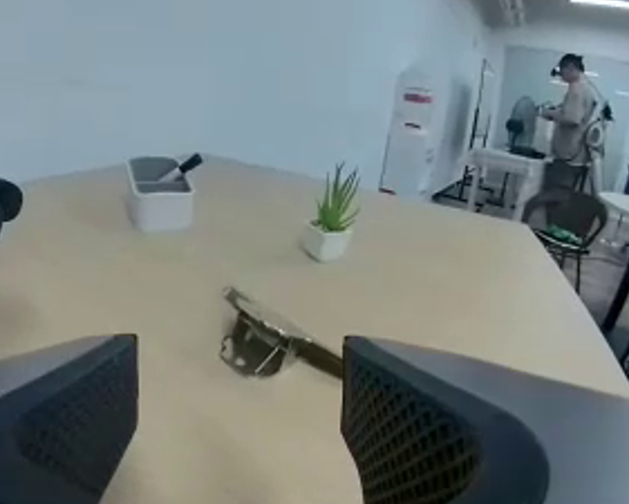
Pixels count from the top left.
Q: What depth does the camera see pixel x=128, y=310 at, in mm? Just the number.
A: 305
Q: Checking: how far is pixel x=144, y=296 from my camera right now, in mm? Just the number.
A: 330
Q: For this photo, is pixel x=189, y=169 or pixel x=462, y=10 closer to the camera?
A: pixel x=189, y=169
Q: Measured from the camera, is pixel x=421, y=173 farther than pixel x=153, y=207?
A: yes
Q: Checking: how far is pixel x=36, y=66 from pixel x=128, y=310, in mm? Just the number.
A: 773
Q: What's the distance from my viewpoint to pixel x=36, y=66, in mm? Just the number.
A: 577
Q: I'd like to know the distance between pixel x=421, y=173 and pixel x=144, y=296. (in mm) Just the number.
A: 2485
